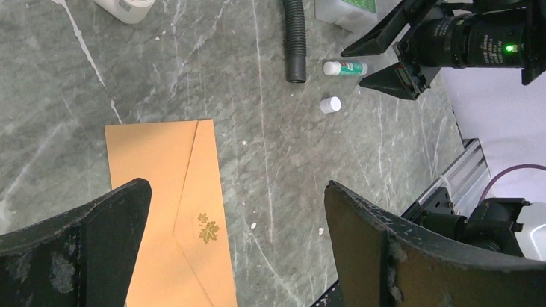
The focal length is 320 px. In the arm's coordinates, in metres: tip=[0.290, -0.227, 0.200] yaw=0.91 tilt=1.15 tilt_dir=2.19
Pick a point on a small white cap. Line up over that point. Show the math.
Small white cap: at (330, 104)
Going straight down, the gripper lands at: (136, 194)
Error right in the picture ≈ 0.237 m
Error up in the picture ≈ 0.126 m
Picture right, in the arm's axes = (cos(yaw), sin(yaw)) = (cos(0.91), sin(0.91)) = (0.614, 0.790)
Picture up, in the arm's axes = (-sin(yaw), cos(yaw)) = (-0.790, 0.614)
Move = error right × picture right + error up × picture up = 0.237 × (0.614, 0.790) + 0.126 × (-0.790, 0.614) = (0.046, 0.265) m
Goal = tip + move = (0.290, -0.227) + (0.046, 0.265) = (0.336, 0.038) m
Length of the move = √(0.046² + 0.265²) = 0.269 m
Already lined up (within 0.02 m)? 0.269 ≥ 0.02, so no
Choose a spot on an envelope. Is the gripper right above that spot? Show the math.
Envelope: at (181, 293)
Going straight down, the gripper lands at: (136, 194)
Error right in the picture ≈ 0.051 m
Error up in the picture ≈ -0.095 m
Picture right, in the arm's axes = (cos(yaw), sin(yaw)) = (cos(0.91), sin(0.91)) = (0.614, 0.790)
Picture up, in the arm's axes = (-sin(yaw), cos(yaw)) = (-0.790, 0.614)
Move = error right × picture right + error up × picture up = 0.051 × (0.614, 0.790) + (-0.095) × (-0.790, 0.614) = (0.106, -0.018) m
Goal = tip + move = (0.290, -0.227) + (0.106, -0.018) = (0.396, -0.245) m
Length of the move = √(0.106² + (-0.018)²) = 0.108 m
Lined up (within 0.02 m)? 0.108 ≥ 0.02, so no
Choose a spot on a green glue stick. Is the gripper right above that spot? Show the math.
Green glue stick: at (337, 67)
Going straight down, the gripper lands at: (136, 194)
Error right in the picture ≈ 0.251 m
Error up in the picture ≈ 0.181 m
Picture right, in the arm's axes = (cos(yaw), sin(yaw)) = (cos(0.91), sin(0.91)) = (0.614, 0.790)
Picture up, in the arm's axes = (-sin(yaw), cos(yaw)) = (-0.790, 0.614)
Move = error right × picture right + error up × picture up = 0.251 × (0.614, 0.790) + 0.181 × (-0.790, 0.614) = (0.011, 0.309) m
Goal = tip + move = (0.290, -0.227) + (0.011, 0.309) = (0.301, 0.082) m
Length of the move = √(0.011² + 0.309²) = 0.309 m
Lined up (within 0.02 m)? 0.309 ≥ 0.02, so no
